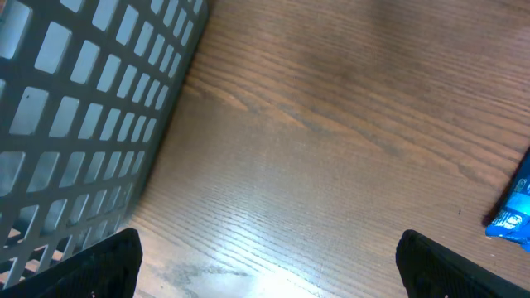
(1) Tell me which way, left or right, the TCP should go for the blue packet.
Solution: right
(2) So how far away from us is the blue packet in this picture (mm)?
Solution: 266
